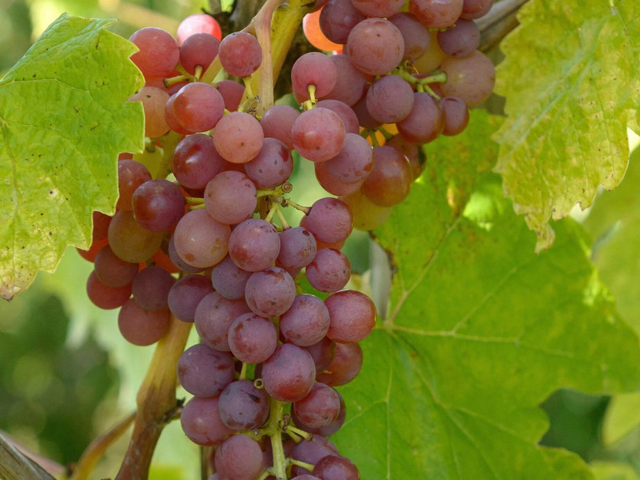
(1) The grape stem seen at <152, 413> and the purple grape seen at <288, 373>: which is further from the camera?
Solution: grape stem
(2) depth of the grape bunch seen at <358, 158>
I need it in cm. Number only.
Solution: 41.6
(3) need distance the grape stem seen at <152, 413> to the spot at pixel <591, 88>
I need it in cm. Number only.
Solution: 17.4
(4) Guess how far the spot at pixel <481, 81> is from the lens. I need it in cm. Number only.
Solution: 45.9
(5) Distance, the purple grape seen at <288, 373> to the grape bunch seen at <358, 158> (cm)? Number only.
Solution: 6.6
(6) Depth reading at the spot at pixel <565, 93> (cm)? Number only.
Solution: 46.8
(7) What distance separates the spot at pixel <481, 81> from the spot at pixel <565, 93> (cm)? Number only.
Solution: 3.0
